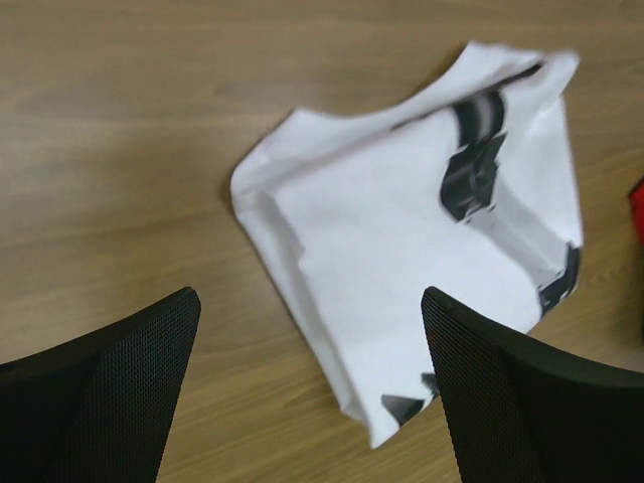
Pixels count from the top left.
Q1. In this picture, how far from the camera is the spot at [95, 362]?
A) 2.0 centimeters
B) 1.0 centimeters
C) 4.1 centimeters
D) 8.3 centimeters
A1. D

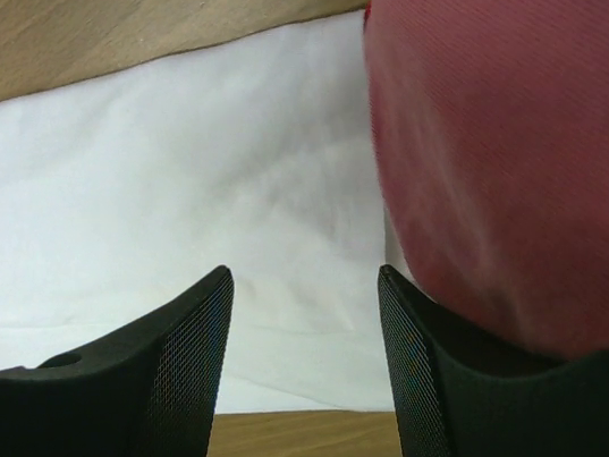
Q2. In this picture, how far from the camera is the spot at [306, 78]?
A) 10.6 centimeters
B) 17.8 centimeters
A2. B

